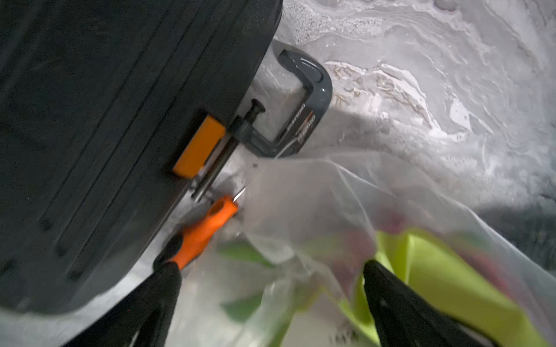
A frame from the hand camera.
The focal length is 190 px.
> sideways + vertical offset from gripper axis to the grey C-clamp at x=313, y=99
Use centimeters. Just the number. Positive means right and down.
+3.4, -6.0
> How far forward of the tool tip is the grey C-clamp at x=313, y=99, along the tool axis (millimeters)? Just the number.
115
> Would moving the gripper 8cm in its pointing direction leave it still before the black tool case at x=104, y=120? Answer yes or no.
no
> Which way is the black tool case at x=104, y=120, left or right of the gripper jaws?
left
